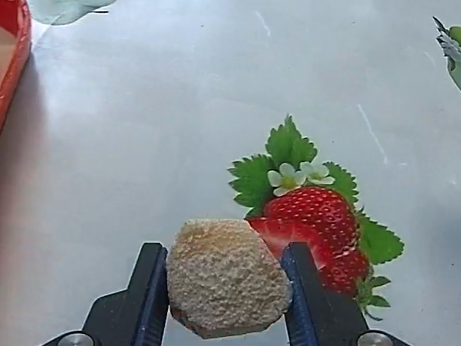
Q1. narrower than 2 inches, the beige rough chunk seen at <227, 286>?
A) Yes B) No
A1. A

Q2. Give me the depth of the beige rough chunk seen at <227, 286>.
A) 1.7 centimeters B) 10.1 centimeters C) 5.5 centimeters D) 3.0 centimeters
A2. B

